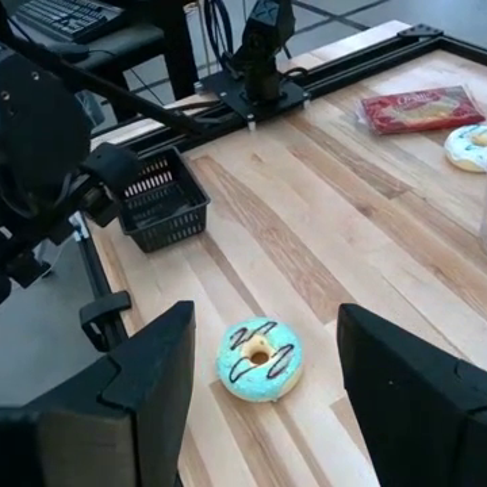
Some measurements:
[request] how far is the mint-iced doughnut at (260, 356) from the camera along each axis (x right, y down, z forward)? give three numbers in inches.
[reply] (1.2, 4.1, 16.2)
